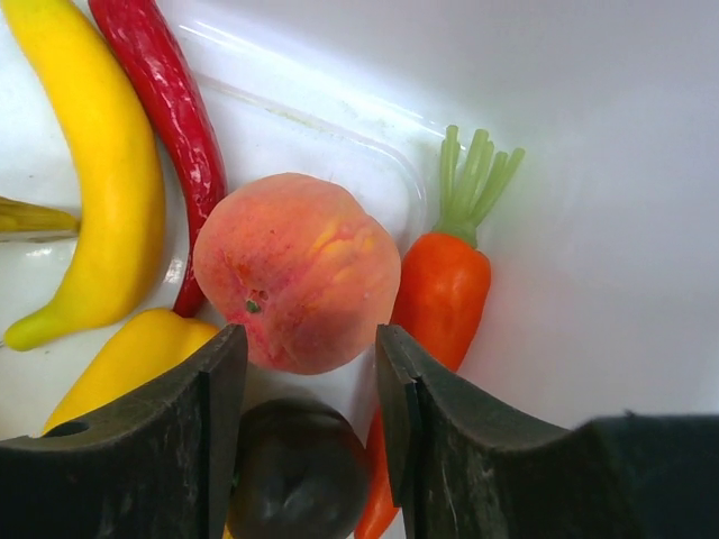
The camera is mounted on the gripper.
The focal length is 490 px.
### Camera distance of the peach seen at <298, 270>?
That's 15.3 cm.

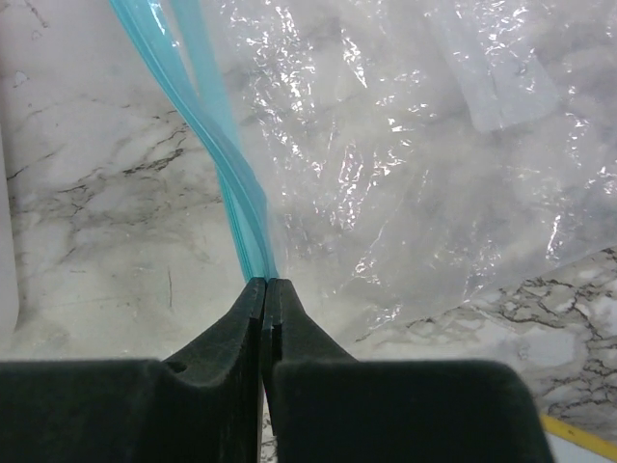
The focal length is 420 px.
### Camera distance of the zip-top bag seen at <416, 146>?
That's 21.2 cm.

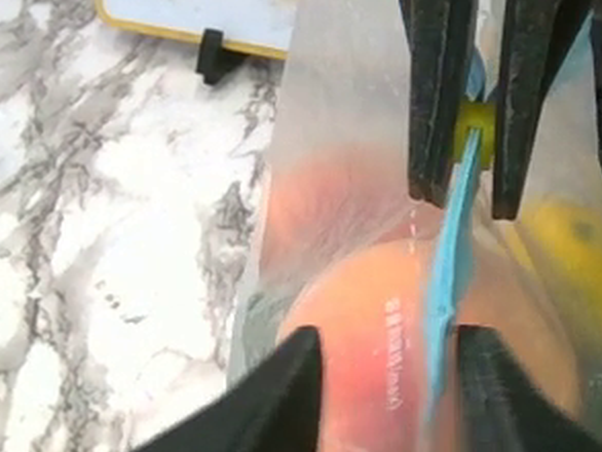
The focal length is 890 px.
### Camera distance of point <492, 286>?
That's 16.5 cm.

